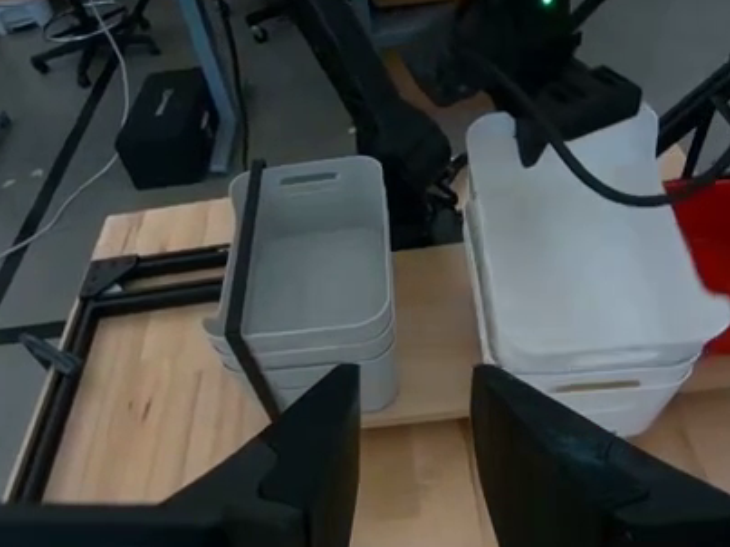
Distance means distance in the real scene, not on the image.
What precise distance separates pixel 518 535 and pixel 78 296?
688mm

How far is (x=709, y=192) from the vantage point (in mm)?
527

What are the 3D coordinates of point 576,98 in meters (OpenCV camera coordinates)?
(0.124, -0.102, 0.345)

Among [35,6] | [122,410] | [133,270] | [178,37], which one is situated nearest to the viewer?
[122,410]

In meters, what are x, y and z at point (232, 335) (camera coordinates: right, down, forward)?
(-0.089, 0.043, 0.398)

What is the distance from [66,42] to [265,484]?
3.86 metres

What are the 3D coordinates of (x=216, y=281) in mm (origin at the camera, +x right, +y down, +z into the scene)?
(-169, 10, 672)

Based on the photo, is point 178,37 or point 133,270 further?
point 178,37

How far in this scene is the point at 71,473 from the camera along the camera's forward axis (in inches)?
21.18

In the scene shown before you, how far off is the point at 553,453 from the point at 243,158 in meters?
2.44

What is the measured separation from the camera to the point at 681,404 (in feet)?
1.64

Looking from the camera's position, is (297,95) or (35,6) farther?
(35,6)

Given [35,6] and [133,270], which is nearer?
[133,270]

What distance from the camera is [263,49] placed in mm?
3070

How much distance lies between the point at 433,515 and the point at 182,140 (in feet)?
6.48

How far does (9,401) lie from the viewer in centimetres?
168.6

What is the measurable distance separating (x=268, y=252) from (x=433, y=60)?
26.5cm

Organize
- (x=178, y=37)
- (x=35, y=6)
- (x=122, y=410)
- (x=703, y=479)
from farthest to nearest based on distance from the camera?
(x=35, y=6)
(x=178, y=37)
(x=122, y=410)
(x=703, y=479)

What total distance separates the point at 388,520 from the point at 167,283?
0.38 metres

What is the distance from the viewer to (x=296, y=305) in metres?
0.52

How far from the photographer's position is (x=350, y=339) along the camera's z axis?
15.66 inches

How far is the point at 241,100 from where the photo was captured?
2715 millimetres

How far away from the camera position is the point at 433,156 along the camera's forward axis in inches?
21.68
